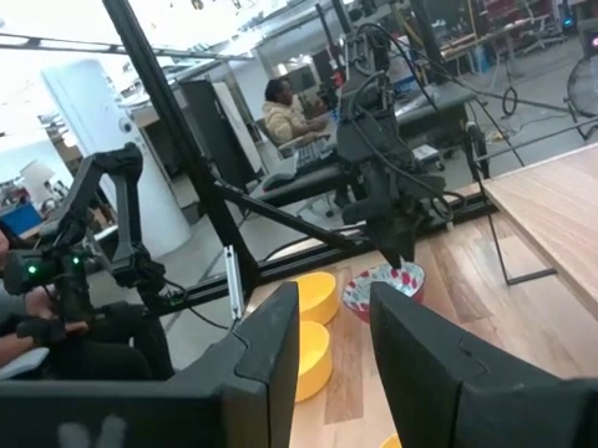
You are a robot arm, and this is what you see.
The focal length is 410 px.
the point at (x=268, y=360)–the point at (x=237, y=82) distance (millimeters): 5054
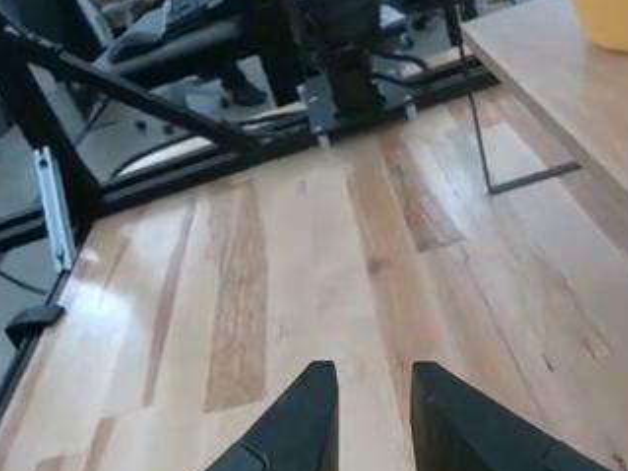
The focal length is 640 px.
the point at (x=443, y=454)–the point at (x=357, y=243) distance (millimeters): 481
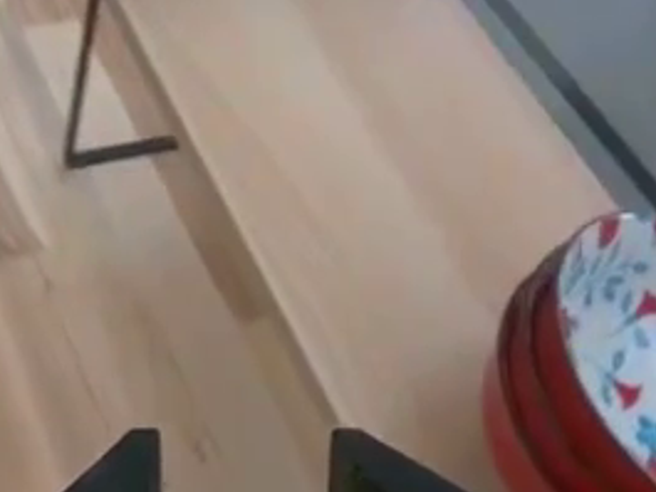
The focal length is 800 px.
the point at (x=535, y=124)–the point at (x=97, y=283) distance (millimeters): 254
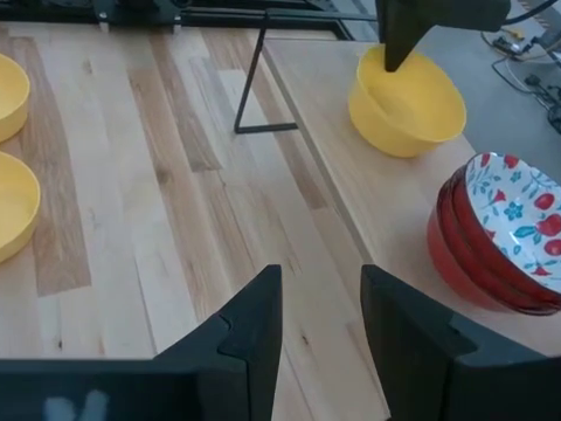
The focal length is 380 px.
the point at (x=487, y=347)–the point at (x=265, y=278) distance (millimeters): 51
